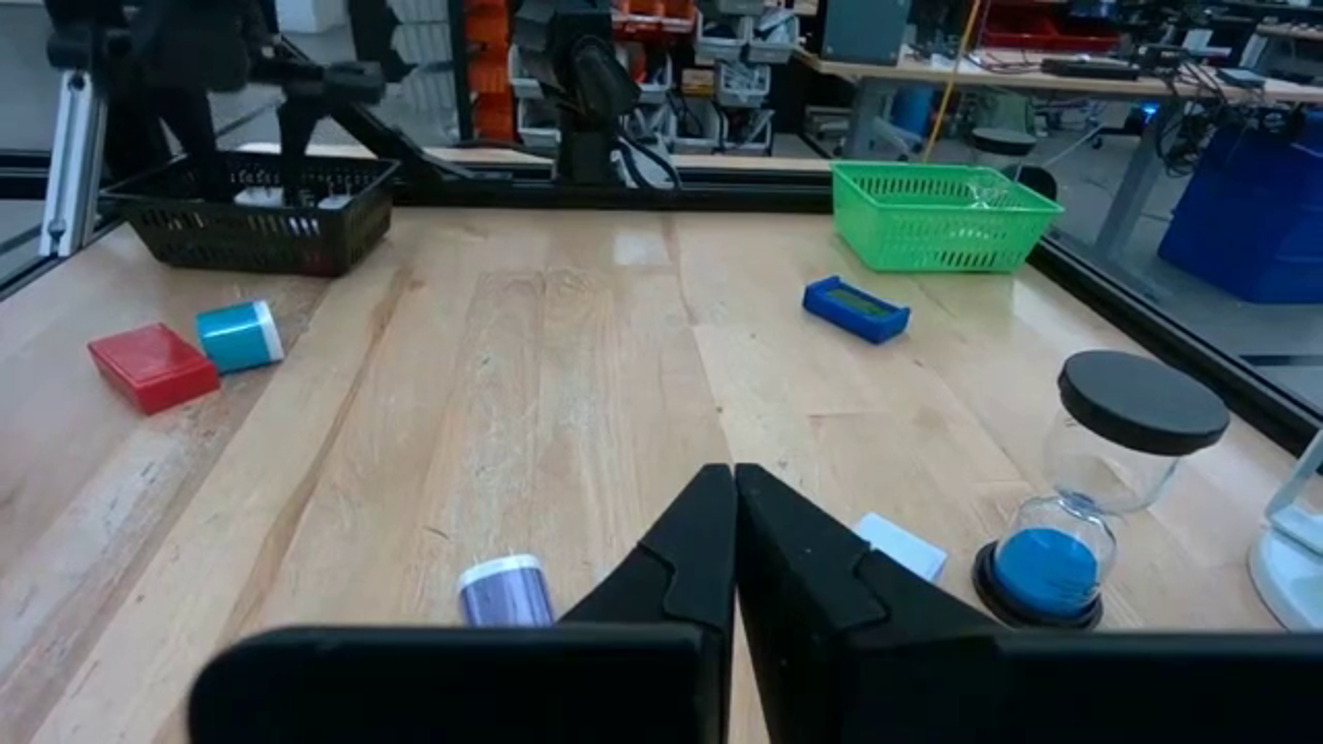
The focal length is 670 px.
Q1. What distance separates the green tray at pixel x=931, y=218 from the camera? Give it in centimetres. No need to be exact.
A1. About 49 centimetres.

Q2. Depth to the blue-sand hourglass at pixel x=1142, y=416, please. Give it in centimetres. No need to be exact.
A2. Approximately 20 centimetres.

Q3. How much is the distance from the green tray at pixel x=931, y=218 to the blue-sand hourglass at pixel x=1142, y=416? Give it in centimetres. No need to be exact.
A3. ~33 centimetres

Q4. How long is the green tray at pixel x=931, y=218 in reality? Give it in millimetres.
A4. 158 millimetres.

